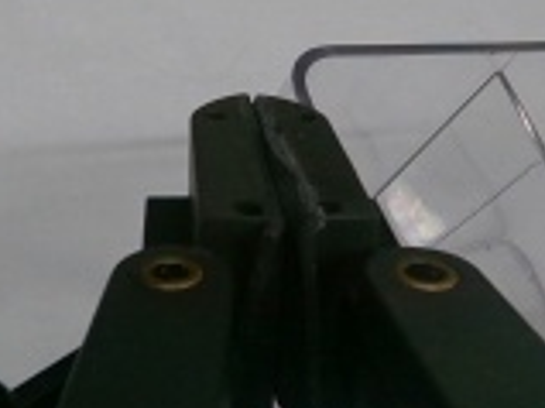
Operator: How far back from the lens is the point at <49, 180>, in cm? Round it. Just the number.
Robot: 20
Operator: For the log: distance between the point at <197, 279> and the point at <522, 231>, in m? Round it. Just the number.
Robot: 0.20
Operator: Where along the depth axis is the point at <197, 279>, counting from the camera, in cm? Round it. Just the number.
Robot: 8
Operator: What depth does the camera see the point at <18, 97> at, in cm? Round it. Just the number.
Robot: 20
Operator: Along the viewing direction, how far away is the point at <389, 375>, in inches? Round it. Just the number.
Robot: 3
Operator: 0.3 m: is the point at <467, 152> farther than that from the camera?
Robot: No.
